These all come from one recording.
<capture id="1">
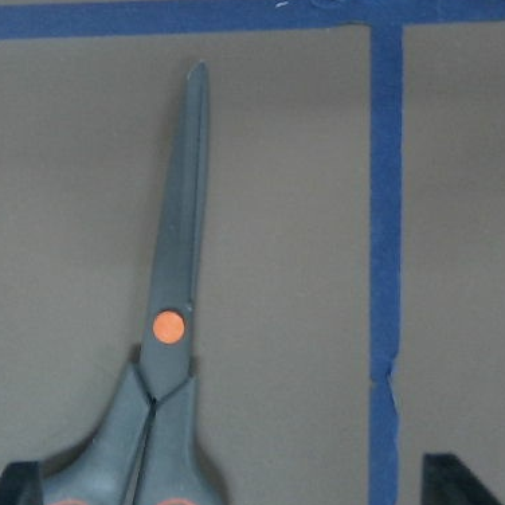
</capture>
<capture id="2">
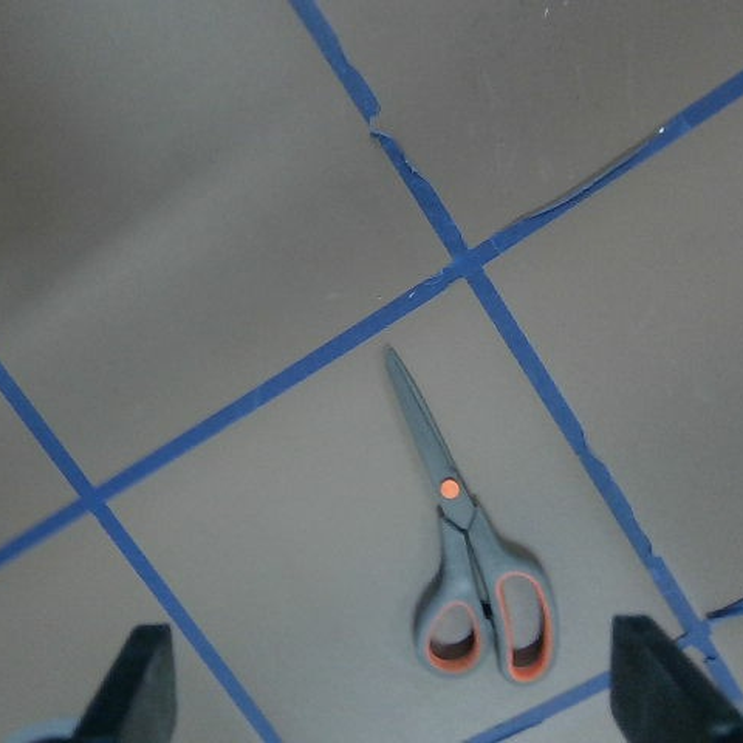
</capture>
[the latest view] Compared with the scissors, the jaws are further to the left in the image.
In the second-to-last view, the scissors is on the left.
